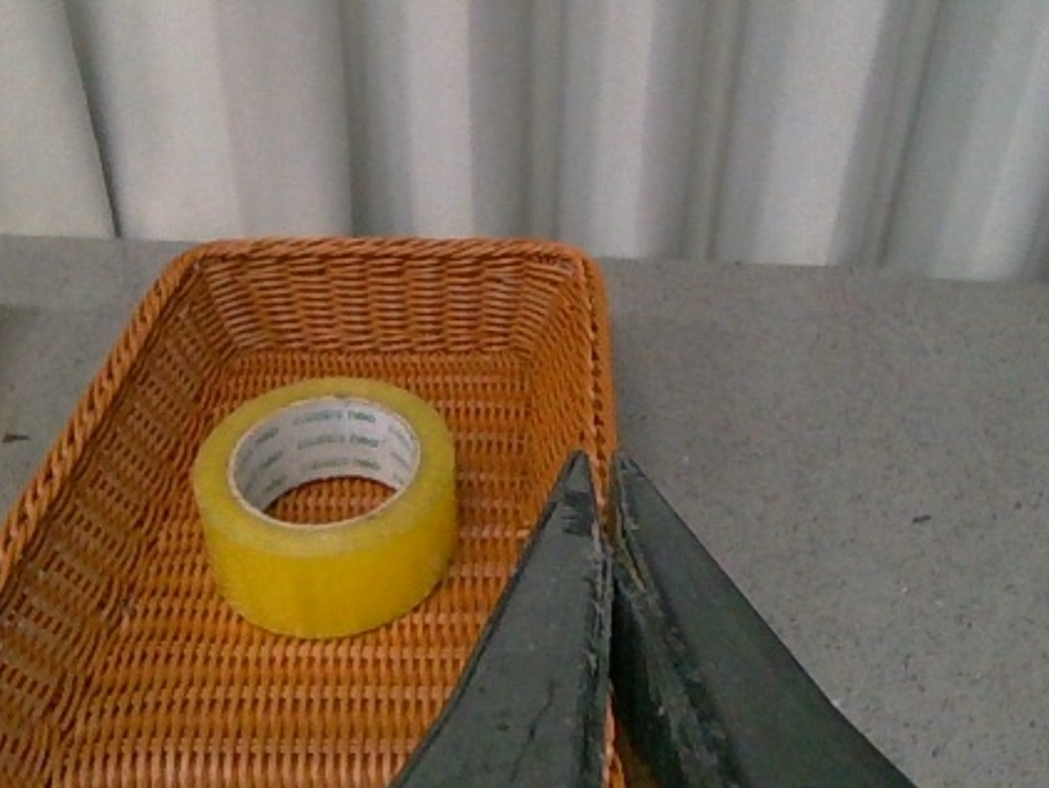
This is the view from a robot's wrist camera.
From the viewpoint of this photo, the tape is 38.3 centimeters away.
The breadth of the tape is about 10.3 centimeters.
